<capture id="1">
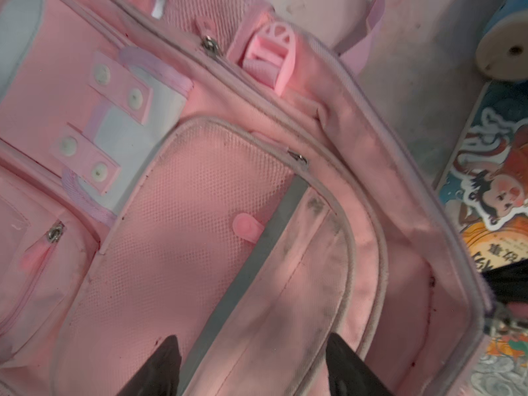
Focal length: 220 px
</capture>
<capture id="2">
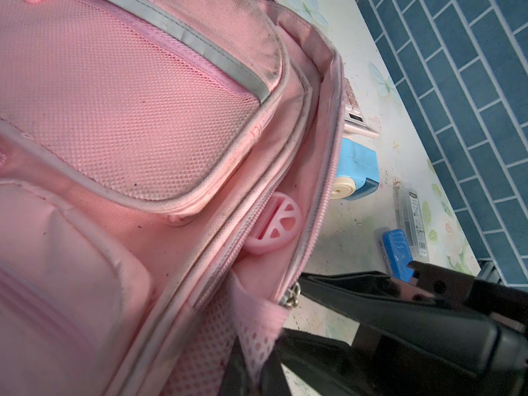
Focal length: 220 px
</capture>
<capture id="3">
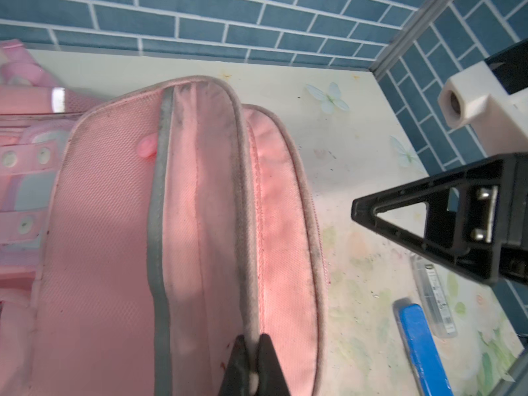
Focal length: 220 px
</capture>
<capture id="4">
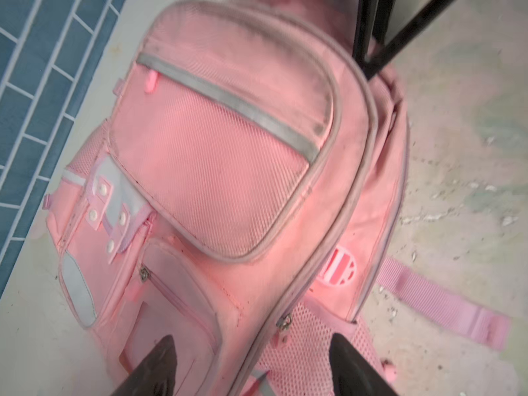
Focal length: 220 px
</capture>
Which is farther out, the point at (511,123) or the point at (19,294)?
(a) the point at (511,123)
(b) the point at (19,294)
b
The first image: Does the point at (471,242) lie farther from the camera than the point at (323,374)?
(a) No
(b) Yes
b
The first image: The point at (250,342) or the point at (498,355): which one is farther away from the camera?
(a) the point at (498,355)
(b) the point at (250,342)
a
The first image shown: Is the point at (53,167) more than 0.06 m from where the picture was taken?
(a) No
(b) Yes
b
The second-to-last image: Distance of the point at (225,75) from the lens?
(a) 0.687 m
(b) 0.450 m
b
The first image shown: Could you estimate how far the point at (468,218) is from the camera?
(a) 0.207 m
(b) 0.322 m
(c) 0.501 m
a
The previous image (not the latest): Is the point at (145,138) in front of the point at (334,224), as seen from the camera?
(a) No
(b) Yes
b
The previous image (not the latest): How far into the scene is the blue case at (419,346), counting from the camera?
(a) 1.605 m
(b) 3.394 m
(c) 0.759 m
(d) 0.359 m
d
